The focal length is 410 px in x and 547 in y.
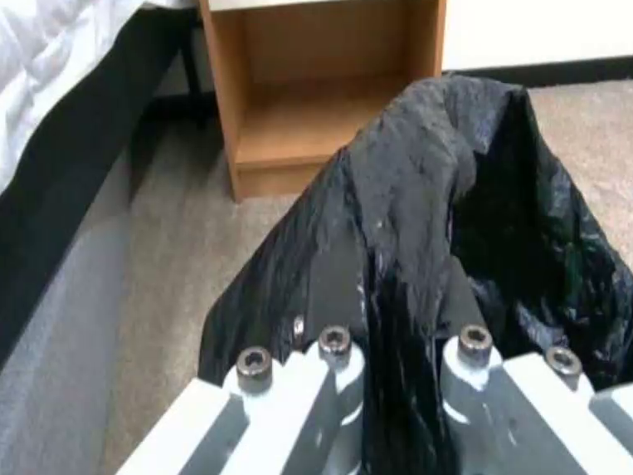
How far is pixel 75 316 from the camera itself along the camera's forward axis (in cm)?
46.0

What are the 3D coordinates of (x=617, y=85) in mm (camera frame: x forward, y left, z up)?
(1014, -792, 299)

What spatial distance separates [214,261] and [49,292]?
1.008 feet

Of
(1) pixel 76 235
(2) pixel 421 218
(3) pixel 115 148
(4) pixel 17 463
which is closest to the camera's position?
(2) pixel 421 218

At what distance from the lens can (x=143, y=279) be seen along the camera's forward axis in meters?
0.70

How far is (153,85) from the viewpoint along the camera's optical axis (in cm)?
69.4

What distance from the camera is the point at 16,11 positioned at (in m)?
0.30

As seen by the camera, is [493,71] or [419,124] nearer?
[419,124]

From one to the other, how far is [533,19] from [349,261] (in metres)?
1.09

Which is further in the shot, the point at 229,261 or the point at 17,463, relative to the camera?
the point at 229,261

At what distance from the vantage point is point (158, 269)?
71.4cm

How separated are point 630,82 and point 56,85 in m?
1.26

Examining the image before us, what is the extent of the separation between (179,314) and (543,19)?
0.98 m

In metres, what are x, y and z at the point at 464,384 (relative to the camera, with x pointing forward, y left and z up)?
(0.086, -0.032, -0.024)

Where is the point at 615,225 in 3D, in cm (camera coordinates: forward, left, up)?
(67.8, -52.8, 1.6)

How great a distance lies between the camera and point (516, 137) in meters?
0.19

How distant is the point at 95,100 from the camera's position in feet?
1.62

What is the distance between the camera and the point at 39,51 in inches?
13.15

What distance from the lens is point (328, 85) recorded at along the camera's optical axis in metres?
0.99

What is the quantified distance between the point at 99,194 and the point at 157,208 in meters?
0.23

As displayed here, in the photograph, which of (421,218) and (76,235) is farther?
(76,235)

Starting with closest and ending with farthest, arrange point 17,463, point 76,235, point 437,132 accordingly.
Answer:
1. point 437,132
2. point 17,463
3. point 76,235

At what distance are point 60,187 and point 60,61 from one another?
0.336 ft
